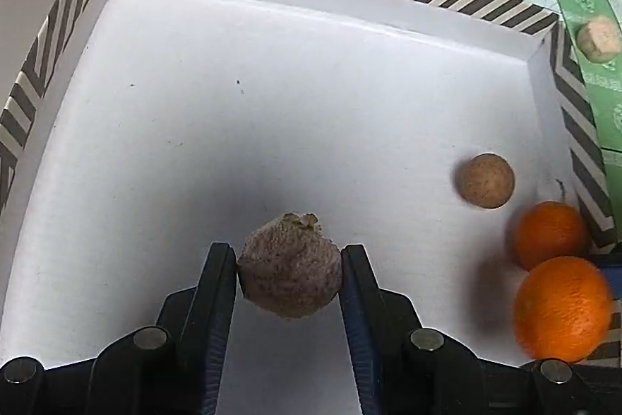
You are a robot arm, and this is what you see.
Slicing the image top to bottom at a point between the pale rough fruit at (288,266) and the small orange fruit at (563,304), would the small orange fruit at (563,304) be in the left or right half?
Right.
Suppose a pointer is wrongly resting on the small orange fruit at (563,304) instead of the pale rough fruit at (288,266). To fix it, should it slide right or left in the picture?
Left.
